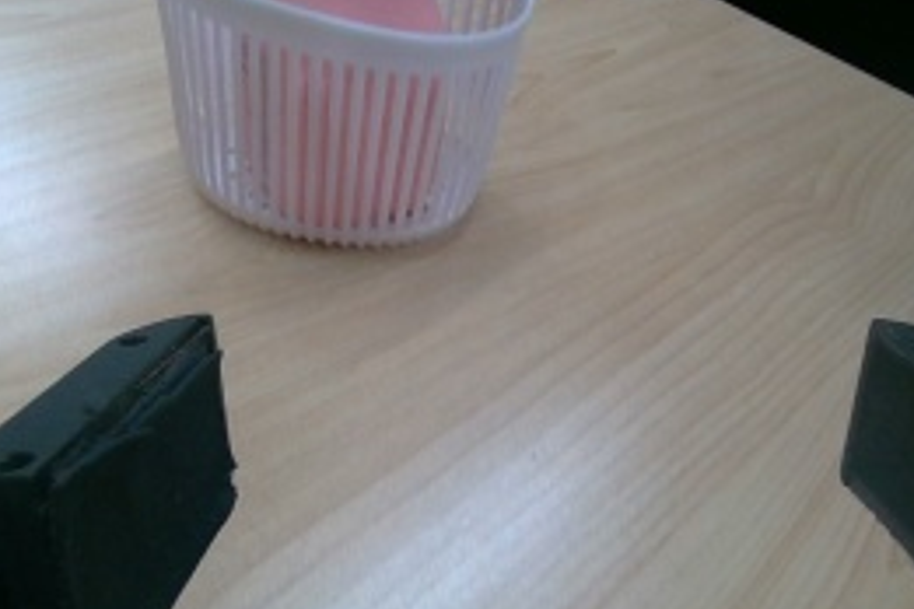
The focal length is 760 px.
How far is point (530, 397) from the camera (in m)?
0.267
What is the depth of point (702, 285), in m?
0.328
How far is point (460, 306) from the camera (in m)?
0.292
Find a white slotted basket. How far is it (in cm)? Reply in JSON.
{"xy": [337, 113], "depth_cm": 25.0}
